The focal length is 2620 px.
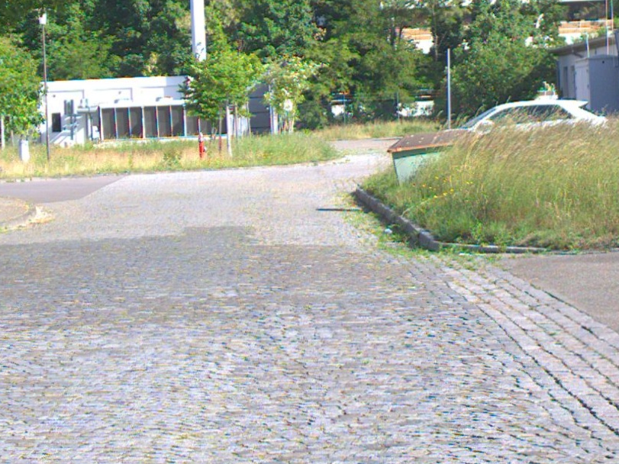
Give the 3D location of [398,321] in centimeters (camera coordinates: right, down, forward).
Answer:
(65, 65, 1919)

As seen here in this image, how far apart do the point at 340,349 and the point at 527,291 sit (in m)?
5.80

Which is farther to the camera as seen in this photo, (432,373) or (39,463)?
(432,373)

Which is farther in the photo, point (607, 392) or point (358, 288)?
point (358, 288)

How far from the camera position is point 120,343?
17.9 meters

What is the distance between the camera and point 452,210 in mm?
34408

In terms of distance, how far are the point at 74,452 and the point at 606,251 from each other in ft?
52.0

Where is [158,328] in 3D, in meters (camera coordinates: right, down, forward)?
(-1.11, 0.70, 19.21)

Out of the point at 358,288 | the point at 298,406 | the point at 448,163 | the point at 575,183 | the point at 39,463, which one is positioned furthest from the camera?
the point at 448,163

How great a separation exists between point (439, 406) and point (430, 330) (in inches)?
186

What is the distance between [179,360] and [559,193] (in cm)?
1339

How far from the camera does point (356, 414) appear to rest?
44.0ft

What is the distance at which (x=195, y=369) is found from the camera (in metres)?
15.8

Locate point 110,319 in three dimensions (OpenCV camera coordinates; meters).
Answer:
(-1.54, 0.67, 20.22)

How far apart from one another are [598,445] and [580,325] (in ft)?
21.9

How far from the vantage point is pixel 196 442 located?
12.5 m

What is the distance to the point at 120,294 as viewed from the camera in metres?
22.9

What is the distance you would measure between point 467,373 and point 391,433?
8.91 ft

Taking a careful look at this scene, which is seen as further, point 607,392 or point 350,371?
point 350,371

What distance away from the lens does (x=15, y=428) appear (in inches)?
510

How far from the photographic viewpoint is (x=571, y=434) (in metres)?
12.4

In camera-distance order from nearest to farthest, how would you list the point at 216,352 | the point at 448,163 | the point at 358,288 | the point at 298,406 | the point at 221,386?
the point at 298,406 < the point at 221,386 < the point at 216,352 < the point at 358,288 < the point at 448,163

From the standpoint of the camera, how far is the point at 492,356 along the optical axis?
53.7 ft
